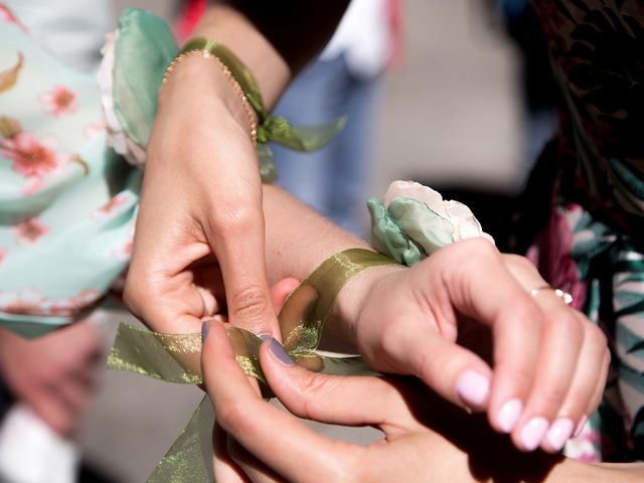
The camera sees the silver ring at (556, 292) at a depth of 591 mm.
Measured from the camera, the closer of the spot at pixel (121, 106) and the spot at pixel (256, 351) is the spot at pixel (256, 351).
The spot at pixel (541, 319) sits 566 mm from the camera.
